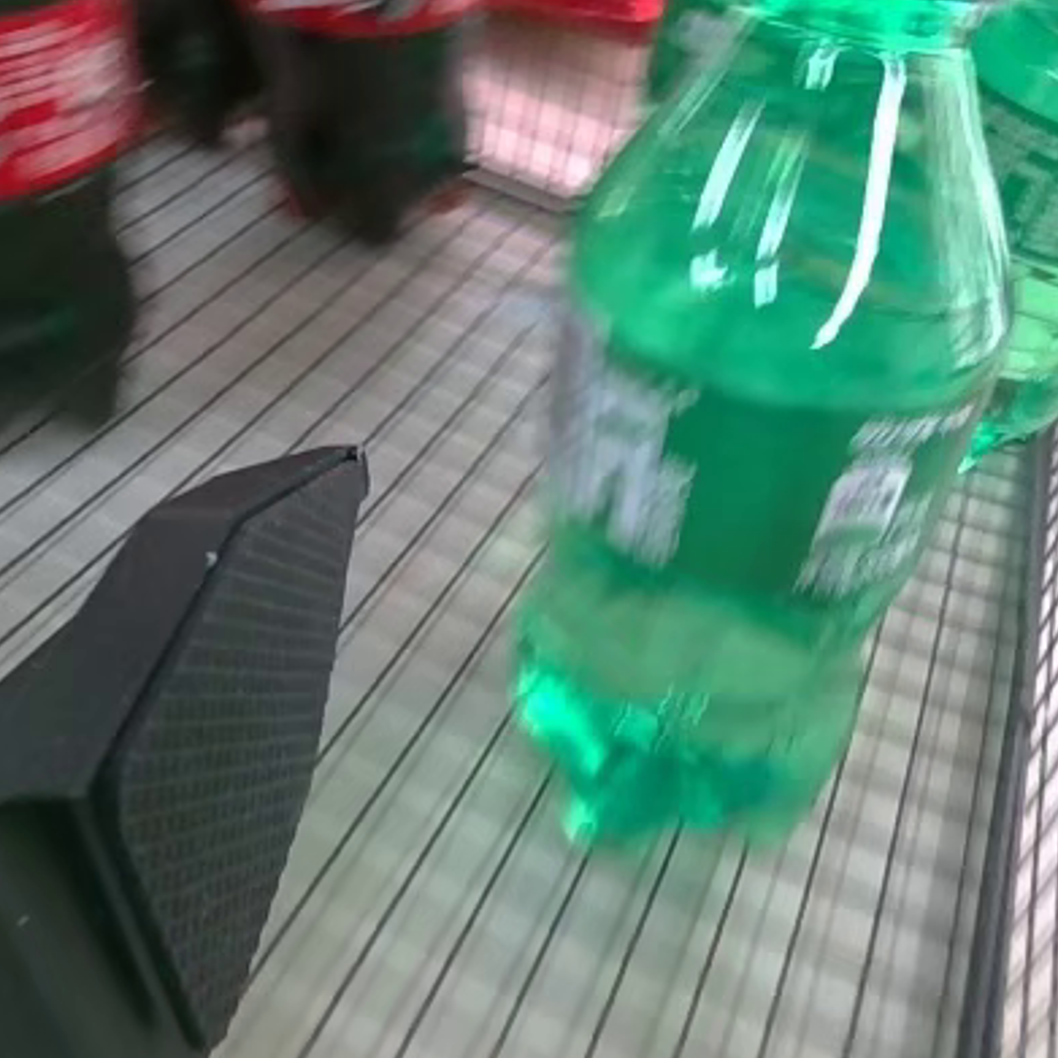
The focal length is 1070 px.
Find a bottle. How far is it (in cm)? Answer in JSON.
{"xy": [788, 296], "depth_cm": 12.6}
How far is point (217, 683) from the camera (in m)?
0.068
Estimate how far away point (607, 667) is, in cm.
17.9
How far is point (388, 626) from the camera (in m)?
0.225
